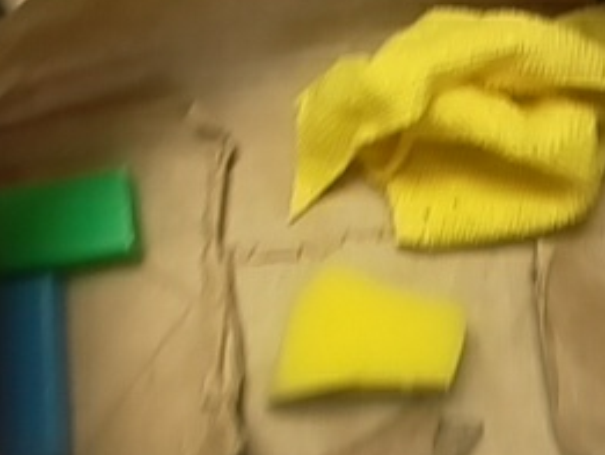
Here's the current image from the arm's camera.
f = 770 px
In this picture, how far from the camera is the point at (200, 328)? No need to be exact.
26 centimeters
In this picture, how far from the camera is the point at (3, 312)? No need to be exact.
26 centimeters
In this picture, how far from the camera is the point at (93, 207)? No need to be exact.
26 centimeters
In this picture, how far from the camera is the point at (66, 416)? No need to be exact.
25 centimeters
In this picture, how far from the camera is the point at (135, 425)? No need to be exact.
25 centimeters
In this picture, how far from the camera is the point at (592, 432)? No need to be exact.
24 centimeters
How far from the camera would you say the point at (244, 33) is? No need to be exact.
29 centimeters
